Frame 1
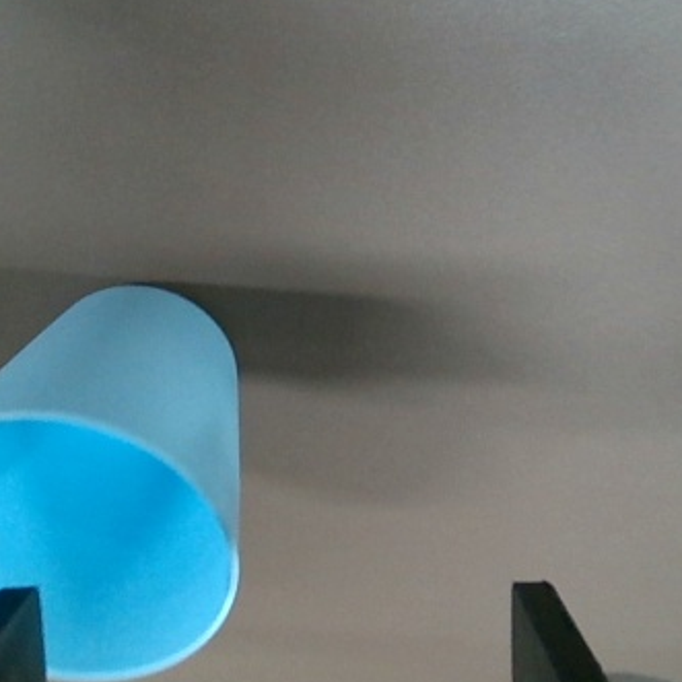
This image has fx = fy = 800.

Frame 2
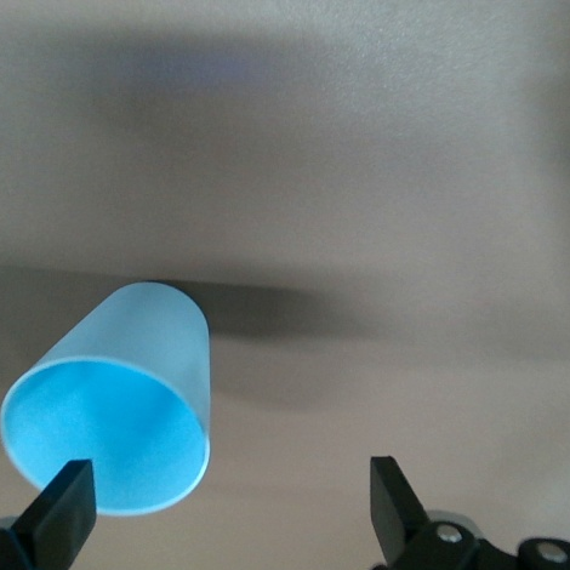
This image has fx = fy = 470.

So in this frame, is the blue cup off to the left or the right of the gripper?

left

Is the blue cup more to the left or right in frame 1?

left

